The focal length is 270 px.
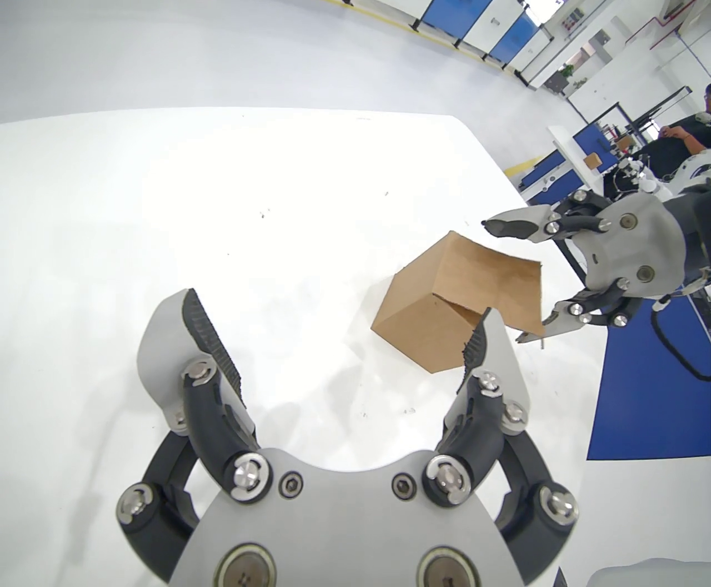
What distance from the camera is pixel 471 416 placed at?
0.072 metres

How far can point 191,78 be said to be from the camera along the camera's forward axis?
1.119m

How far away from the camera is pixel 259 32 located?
5.017ft

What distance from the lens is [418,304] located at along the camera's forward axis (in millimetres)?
202

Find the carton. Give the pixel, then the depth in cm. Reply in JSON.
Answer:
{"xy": [445, 299], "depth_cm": 18.8}

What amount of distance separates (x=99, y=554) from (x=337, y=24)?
3223 millimetres

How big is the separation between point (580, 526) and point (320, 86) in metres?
2.949

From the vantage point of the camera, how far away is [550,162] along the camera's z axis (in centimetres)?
244.4

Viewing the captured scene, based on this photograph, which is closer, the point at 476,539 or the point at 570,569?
the point at 476,539

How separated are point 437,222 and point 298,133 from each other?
8.56 inches

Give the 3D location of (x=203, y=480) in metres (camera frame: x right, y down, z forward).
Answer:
(-0.081, 0.103, 0.146)

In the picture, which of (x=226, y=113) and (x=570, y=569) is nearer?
(x=226, y=113)

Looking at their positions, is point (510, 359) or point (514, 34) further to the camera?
point (514, 34)

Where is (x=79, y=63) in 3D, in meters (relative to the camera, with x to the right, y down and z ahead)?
(-1.014, -0.902, 0.875)

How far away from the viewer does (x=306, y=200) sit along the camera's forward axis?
272 millimetres

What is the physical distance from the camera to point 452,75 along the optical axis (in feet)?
10.367

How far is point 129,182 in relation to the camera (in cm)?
19.2

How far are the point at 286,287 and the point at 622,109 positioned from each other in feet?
14.650
